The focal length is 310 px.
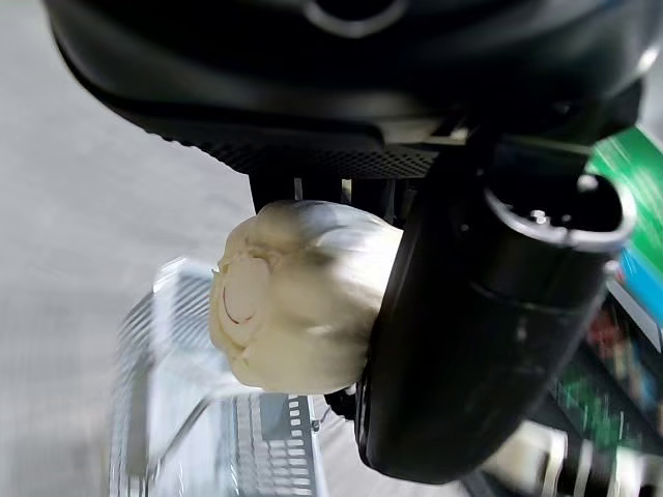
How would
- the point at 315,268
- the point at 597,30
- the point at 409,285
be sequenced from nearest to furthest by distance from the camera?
the point at 597,30 < the point at 409,285 < the point at 315,268

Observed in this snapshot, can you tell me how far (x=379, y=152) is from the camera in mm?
66

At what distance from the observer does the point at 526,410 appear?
65 millimetres

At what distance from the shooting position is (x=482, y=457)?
7.4 centimetres

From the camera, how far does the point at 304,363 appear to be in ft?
0.274

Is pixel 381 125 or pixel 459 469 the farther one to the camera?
pixel 459 469

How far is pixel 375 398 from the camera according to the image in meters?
0.078

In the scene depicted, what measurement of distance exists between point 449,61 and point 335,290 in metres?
0.055

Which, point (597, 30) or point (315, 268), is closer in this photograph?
point (597, 30)

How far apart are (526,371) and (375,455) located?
4.9 centimetres

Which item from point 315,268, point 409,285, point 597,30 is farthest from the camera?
point 315,268

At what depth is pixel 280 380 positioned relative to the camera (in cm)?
8.8

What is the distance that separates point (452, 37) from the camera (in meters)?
0.041

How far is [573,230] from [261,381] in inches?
3.24

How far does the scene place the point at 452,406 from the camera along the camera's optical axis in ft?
0.213

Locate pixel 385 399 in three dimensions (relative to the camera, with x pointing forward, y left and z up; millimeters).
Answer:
(75, -9, -33)

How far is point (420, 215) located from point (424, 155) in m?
0.016

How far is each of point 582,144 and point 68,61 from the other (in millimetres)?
84

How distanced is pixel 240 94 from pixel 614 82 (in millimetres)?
56

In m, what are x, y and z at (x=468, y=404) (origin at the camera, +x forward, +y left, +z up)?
(0.064, -0.025, -0.029)

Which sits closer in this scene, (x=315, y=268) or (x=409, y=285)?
(x=409, y=285)

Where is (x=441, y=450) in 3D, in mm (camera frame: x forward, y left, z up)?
(74, -22, -44)

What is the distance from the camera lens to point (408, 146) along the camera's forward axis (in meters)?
0.061
